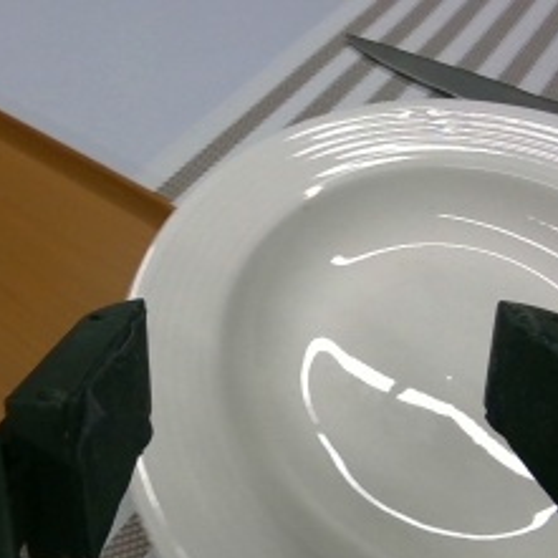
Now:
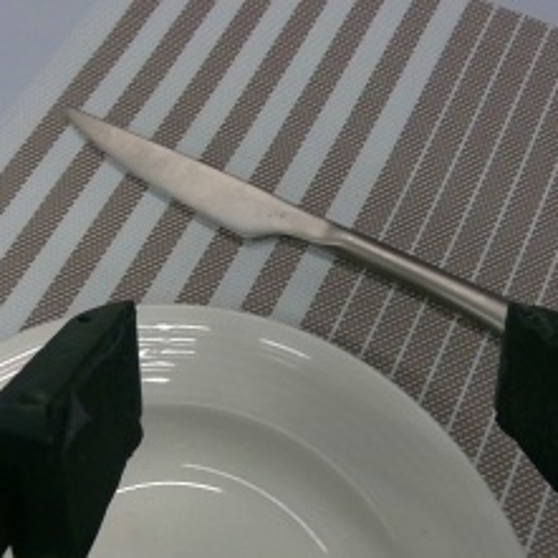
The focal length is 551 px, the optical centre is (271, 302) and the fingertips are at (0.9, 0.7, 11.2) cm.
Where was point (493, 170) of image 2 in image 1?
out of view
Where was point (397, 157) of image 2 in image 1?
out of view
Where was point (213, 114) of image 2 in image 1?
[459, 46]
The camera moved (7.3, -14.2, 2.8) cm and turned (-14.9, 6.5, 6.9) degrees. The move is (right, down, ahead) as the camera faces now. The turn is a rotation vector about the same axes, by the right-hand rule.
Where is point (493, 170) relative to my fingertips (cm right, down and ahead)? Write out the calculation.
Same point in image 1: out of view, so can't triangulate
Depth: about 22.2 cm
Right of the camera = (x - centre x) * depth / focal length = (493 - 271) * 22.2 / 551 = 8.9 cm
Down from the camera = (y - centre y) * depth / focal length = (170 - 302) * 22.2 / 551 = -5.3 cm
From the fingertips = (right, down, depth) - fingertips = (8.9, -5.3, 22.2) - (0.9, 0.7, 11.2) = (8.0, -6.0, 11.0) cm
Between the fingers? no
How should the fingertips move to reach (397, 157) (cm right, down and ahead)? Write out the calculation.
Same point in image 1: out of view, so can't triangulate
Depth: about 22.3 cm
Right of the camera = (x - centre x) * depth / focal length = (397 - 271) * 22.3 / 551 = 5.1 cm
Down from the camera = (y - centre y) * depth / focal length = (157 - 302) * 22.3 / 551 = -5.9 cm
From the fingertips = (right, down, depth) - fingertips = (5.1, -5.9, 22.3) - (0.9, 0.7, 11.2) = (4.2, -6.6, 11.1) cm
Between the fingers? no
